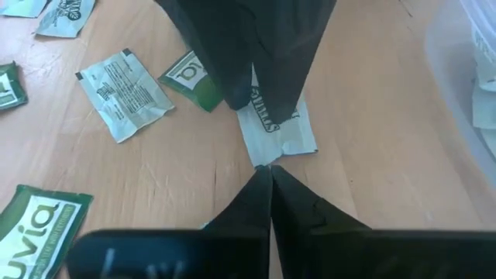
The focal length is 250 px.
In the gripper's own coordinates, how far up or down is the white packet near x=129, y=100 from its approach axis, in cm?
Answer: It's 2.7 cm up.
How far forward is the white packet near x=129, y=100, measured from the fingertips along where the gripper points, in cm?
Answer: 4.1 cm or so.
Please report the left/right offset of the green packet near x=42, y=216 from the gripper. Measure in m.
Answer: Best guess: 0.102 m to the left.
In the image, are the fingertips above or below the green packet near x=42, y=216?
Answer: In the image, the fingertips are above the green packet near x=42, y=216.
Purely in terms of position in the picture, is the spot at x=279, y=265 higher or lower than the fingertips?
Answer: The spot at x=279, y=265 is lower in the picture.
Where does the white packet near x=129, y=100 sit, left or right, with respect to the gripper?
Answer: I'm going with left.
